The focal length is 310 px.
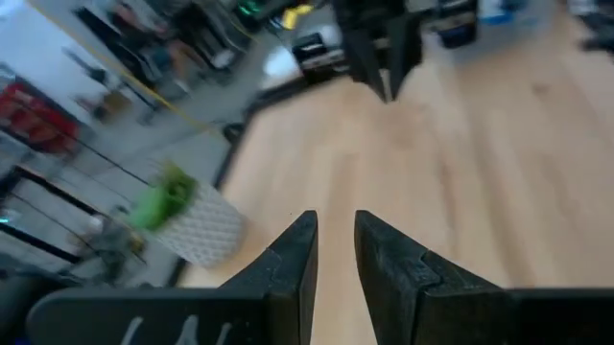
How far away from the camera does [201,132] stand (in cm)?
347.0

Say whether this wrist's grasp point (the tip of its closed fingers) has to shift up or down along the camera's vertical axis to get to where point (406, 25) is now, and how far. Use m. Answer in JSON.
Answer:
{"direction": "up", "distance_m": 0.160}

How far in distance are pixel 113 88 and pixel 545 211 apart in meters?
5.99

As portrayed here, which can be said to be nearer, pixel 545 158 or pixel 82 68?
pixel 545 158

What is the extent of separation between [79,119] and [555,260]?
20.694ft

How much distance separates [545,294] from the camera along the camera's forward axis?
0.115ft

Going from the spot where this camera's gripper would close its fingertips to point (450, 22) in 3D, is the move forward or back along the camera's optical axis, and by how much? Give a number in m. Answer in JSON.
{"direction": "forward", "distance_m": 0.192}

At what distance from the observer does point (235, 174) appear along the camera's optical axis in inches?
29.44

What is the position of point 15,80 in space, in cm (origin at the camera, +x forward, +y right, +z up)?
(453.5, -432.2, 139.5)

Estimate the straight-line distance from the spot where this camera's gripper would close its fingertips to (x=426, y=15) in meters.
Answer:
0.28

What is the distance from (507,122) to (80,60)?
6.09 meters

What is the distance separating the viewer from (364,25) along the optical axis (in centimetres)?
30.8

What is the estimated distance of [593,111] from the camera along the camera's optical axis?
0.40 metres

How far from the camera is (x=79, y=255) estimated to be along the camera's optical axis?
2767 mm

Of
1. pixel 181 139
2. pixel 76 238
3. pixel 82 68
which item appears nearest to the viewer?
pixel 76 238

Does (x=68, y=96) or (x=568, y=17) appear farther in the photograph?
(x=68, y=96)

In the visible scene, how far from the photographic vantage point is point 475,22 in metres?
0.30

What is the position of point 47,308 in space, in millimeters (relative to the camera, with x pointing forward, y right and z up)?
(35, -30, -15)

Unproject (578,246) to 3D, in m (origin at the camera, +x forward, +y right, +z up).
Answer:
(0.310, 0.271, -0.072)

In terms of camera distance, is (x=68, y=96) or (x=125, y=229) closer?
(x=125, y=229)

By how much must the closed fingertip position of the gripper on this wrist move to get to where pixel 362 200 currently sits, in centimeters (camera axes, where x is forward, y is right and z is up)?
(38.4, 7.3, -2.1)

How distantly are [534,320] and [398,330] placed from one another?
3.8 cm

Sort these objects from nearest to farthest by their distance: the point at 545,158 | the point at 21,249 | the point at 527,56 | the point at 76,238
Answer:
1. the point at 545,158
2. the point at 527,56
3. the point at 21,249
4. the point at 76,238

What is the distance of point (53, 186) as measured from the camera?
2822 mm

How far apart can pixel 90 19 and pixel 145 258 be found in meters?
3.71

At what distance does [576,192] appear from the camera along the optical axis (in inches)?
13.54

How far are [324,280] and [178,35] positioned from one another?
474.3 cm
